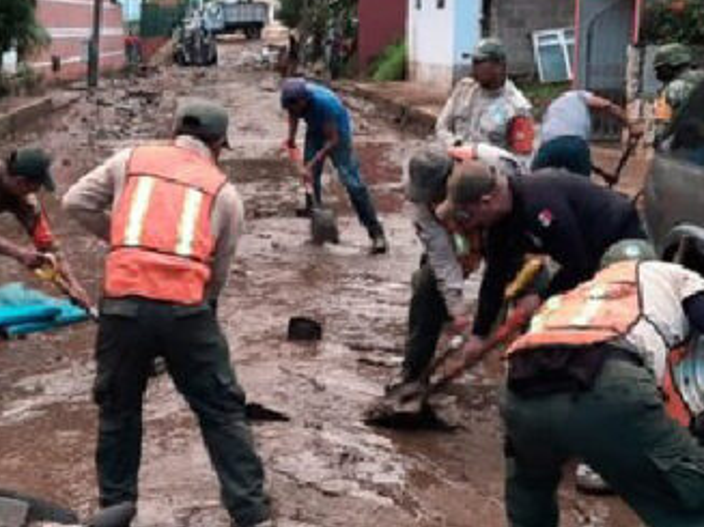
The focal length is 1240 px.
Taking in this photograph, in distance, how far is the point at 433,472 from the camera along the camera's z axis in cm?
560

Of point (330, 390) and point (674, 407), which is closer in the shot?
point (674, 407)

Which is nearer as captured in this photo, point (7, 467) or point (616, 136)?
point (7, 467)

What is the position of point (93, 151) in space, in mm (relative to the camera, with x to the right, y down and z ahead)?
(-4039, -1751, 19177)

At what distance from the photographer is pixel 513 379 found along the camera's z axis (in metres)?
3.77

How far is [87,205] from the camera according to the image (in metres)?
4.63

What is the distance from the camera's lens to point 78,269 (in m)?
10.2

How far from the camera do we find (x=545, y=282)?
584cm

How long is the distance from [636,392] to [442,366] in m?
3.26

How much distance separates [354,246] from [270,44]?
48670 millimetres

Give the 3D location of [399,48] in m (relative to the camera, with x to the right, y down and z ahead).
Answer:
(1.30, -5.98, 34.62)

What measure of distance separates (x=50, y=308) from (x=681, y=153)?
4.26 m

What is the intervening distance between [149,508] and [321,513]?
71cm

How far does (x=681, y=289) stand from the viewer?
12.2 feet

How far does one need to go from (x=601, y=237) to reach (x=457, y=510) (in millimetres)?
1294

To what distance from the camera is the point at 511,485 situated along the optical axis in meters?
4.07

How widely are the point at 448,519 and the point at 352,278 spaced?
4.89 metres

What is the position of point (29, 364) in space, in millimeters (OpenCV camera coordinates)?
(-1952, 612, 7386)

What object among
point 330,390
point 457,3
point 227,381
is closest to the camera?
point 227,381

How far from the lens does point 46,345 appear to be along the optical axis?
784 centimetres

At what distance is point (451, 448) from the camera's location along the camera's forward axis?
234 inches

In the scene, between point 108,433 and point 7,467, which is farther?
point 7,467

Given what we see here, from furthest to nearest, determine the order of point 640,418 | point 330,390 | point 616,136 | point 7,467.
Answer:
1. point 616,136
2. point 330,390
3. point 7,467
4. point 640,418
